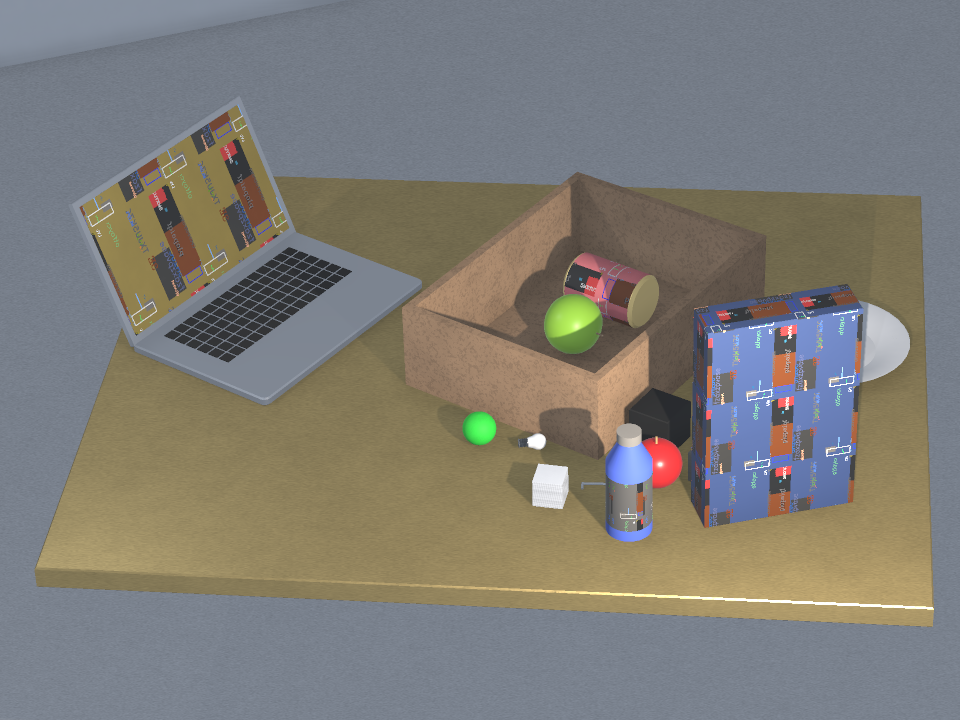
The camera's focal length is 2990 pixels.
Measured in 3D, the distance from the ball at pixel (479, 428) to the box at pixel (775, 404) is 41 cm.
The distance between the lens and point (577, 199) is 408 cm.
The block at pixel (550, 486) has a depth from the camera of 364 cm.
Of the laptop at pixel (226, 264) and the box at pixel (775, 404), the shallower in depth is the box.
